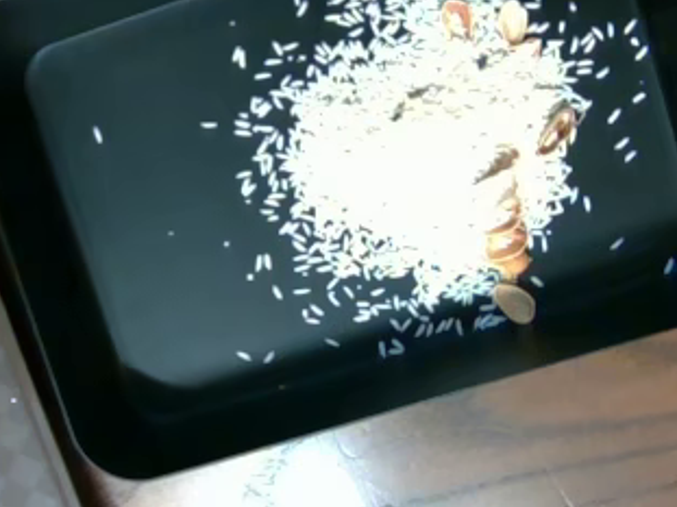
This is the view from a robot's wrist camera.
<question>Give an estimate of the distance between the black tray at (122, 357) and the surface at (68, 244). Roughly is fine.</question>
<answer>about 54 millimetres</answer>
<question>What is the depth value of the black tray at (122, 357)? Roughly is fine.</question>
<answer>about 305 millimetres</answer>
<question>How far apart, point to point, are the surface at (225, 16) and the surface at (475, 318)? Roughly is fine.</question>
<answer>about 163 millimetres</answer>
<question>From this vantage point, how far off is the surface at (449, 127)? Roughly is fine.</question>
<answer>about 285 millimetres</answer>
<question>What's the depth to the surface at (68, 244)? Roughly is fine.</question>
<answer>about 297 millimetres</answer>
